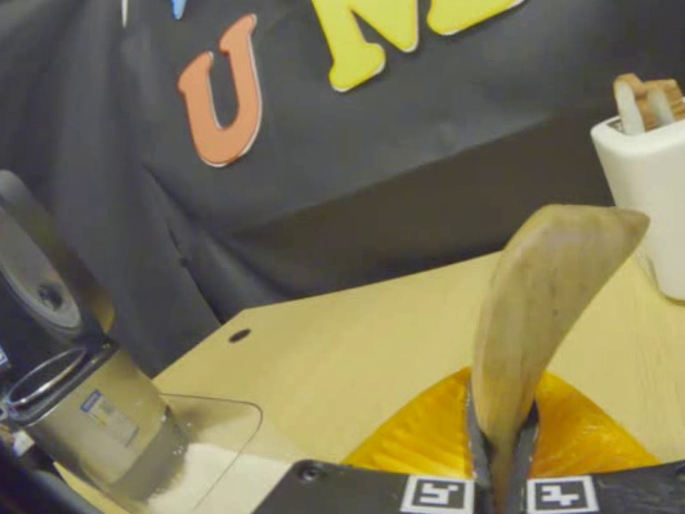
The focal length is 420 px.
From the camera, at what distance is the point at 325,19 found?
60.5 centimetres

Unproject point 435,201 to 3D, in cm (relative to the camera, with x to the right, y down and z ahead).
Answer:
(14.2, -9.7, 63.1)

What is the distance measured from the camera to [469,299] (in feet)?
1.642

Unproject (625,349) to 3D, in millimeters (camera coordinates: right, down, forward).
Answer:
(210, 89, 267)

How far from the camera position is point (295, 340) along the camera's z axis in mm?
661

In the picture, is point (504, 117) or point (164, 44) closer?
point (504, 117)

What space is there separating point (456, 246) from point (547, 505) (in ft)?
2.037

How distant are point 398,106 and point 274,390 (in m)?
0.482

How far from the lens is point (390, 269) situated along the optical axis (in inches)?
30.17

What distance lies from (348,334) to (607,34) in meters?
0.558

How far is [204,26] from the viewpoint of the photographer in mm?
828

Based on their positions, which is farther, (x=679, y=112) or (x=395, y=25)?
(x=395, y=25)

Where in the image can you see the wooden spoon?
[538,303]

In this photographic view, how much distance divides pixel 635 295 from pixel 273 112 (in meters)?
0.698

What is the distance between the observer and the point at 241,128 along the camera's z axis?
0.845 meters

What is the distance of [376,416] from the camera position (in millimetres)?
366

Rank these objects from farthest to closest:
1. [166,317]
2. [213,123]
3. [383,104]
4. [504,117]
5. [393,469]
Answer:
[166,317] > [213,123] > [383,104] > [504,117] > [393,469]

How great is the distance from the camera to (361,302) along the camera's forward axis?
0.684 meters
